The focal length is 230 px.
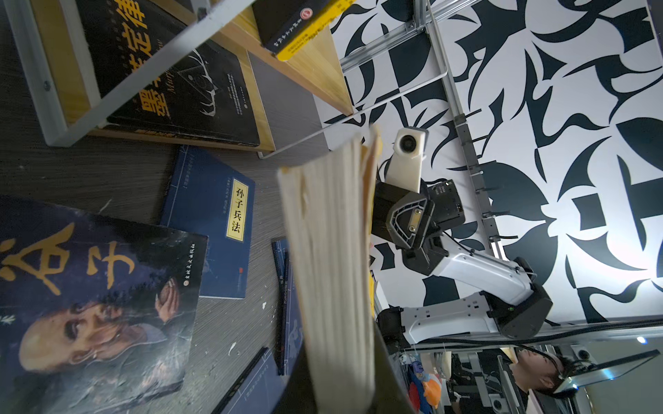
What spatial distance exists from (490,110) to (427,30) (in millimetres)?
314

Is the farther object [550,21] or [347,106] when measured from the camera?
[550,21]

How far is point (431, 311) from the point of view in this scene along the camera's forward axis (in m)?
0.546

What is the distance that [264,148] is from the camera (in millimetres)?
429

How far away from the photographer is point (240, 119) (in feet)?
1.184

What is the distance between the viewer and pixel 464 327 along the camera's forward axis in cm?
49.9

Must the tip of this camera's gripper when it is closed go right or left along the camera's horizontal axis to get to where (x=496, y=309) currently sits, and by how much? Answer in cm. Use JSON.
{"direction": "right", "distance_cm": 31.9}

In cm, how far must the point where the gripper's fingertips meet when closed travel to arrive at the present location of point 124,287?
22.0

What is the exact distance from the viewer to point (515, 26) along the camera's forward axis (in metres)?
0.681

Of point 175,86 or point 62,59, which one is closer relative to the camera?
point 62,59

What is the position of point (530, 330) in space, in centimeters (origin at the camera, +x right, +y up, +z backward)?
(37.5, -24.1, -45.2)

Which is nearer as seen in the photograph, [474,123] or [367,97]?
[474,123]

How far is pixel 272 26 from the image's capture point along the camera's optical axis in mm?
158

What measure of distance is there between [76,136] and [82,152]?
3.3cm

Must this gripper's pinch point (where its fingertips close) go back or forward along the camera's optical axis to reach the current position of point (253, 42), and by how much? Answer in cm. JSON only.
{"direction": "forward", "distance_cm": 6.7}

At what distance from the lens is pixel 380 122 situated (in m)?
0.850

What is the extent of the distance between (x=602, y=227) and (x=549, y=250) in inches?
5.49

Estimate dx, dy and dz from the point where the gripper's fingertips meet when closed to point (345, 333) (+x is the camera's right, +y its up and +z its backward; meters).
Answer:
(0.002, 0.019, 0.037)

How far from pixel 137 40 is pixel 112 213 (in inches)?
6.54

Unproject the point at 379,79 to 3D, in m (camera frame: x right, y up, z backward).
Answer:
(0.149, 0.407, -0.838)

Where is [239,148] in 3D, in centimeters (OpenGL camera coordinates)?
(-15.9, 7.8, -37.5)

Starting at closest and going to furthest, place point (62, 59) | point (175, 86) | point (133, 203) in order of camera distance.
point (62, 59) → point (133, 203) → point (175, 86)

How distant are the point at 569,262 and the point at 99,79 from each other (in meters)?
1.073

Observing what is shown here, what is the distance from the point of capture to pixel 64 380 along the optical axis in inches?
6.60

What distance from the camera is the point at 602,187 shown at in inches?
25.82

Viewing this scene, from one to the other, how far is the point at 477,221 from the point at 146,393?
0.859m

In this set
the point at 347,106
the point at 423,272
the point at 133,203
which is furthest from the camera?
the point at 423,272
